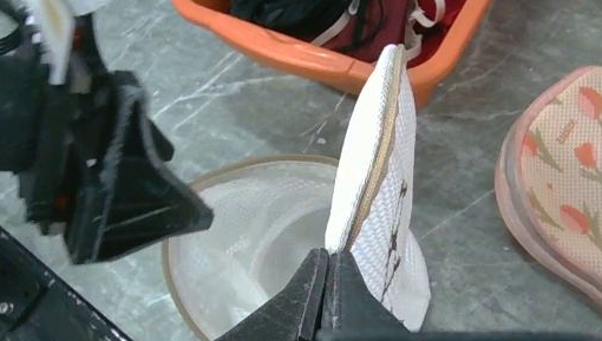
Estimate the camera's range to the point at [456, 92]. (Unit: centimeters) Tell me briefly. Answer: From where the picture was taken, the point at [456, 92] is about 49.3cm away.
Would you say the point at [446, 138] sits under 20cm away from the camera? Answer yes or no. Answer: no
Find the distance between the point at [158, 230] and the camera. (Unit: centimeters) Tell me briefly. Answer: The point at [158, 230] appears at a camera distance of 29.6cm.
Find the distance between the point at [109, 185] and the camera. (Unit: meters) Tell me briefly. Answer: The range from the camera to the point at [109, 185] is 0.256m.
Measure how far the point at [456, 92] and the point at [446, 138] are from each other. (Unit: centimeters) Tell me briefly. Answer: The distance separating the point at [456, 92] and the point at [446, 138] is roughly 5.1cm.
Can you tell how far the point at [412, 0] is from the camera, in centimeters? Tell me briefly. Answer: The estimated depth of the point at [412, 0] from the camera is 44.3cm.
